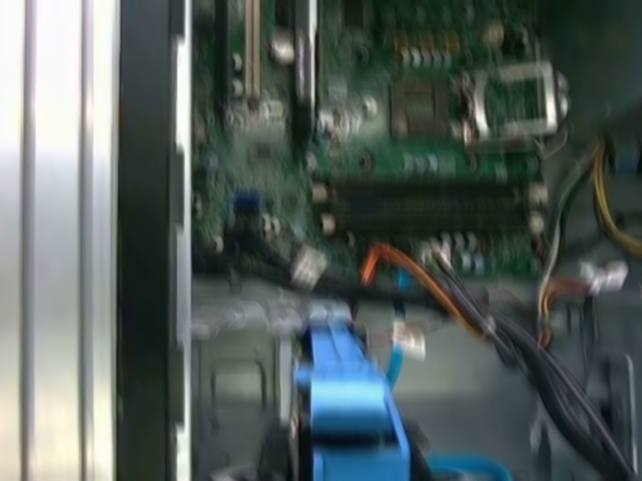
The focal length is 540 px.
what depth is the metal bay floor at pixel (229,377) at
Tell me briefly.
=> Maybe 36.7 cm.
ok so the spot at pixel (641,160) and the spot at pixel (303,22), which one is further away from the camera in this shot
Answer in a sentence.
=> I think the spot at pixel (641,160).
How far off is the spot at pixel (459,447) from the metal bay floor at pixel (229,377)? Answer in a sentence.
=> It comes to 17.1 cm.
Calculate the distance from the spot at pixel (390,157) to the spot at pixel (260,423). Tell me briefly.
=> Estimated: 20.6 cm.
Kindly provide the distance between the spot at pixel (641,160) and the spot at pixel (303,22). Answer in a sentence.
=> My estimate is 27.5 cm.
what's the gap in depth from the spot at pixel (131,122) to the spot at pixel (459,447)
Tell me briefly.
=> Roughly 18.2 cm farther from the camera.
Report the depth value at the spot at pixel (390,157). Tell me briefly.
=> 37.4 cm from the camera.
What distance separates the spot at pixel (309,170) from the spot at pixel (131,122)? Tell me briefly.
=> Looks like 17.8 cm.
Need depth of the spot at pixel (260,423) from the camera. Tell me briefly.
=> 36.7 cm.
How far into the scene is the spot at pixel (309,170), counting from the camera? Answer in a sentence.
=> The spot at pixel (309,170) sits about 36.7 cm away.
